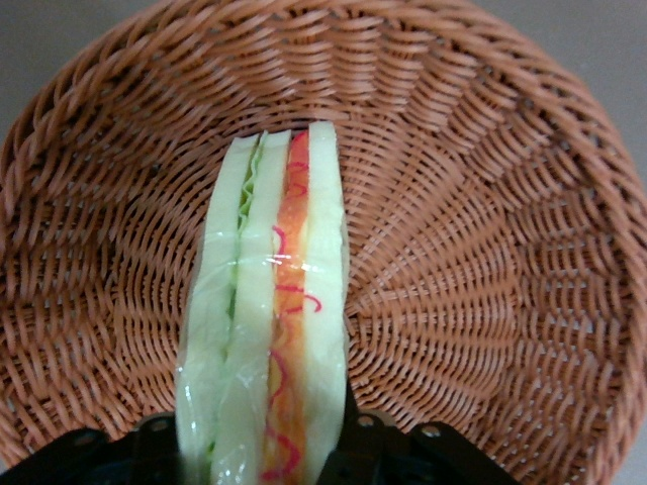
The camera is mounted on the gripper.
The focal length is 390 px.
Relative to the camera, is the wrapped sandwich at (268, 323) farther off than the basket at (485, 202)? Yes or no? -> No.
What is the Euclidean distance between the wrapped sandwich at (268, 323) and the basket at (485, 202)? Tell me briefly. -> The distance is about 13.2 centimetres.
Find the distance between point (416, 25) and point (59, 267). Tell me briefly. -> Roughly 18.5 centimetres.
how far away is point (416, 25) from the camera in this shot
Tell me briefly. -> I'd say 15.0 centimetres.
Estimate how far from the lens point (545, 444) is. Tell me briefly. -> I'd say 19.3 centimetres.
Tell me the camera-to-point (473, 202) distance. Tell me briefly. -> Roughly 19.7 centimetres.
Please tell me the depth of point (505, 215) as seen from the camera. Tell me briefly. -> I'd say 20.0 centimetres.
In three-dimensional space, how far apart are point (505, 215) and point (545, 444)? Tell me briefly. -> I get 11.5 centimetres.
